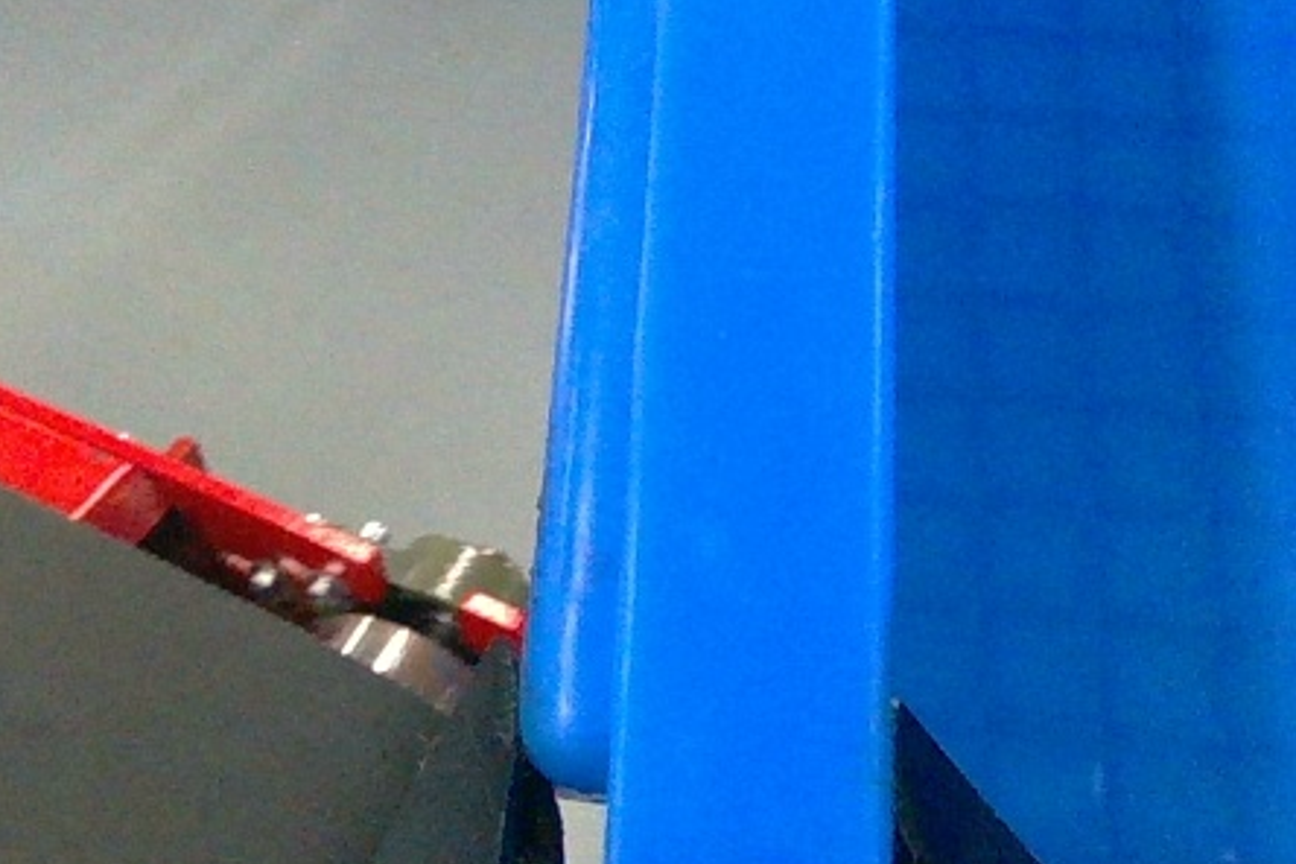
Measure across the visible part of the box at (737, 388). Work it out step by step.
True size ≈ 2.0 cm
Edge pixels: (556, 388), (891, 388)
Size in the image = 891 - 556 = 335 px
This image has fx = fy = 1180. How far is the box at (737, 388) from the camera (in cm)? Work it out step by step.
Distance = focal length × true size / size in the image = 1180 × 2.0 / 335 = 7.0 cm
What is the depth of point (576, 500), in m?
0.071
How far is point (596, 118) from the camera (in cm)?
8.2
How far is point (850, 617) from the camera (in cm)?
6.6
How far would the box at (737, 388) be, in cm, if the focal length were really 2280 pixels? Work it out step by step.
Distance = focal length × true size / size in the image = 2280 × 2.0 / 335 = 13.6 cm
